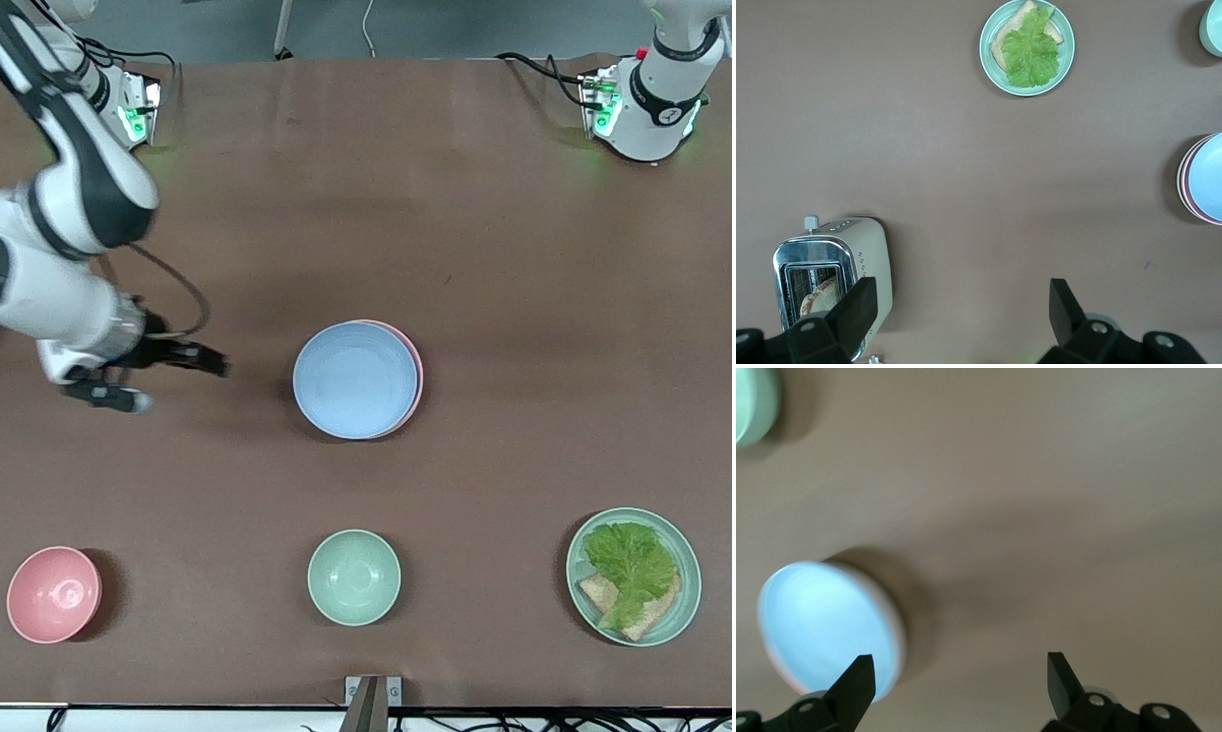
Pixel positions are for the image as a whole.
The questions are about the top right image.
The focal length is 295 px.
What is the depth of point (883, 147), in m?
0.673
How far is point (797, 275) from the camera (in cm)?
54.1
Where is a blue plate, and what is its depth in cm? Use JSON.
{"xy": [1208, 178], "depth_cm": 62.3}
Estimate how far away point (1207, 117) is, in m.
0.641
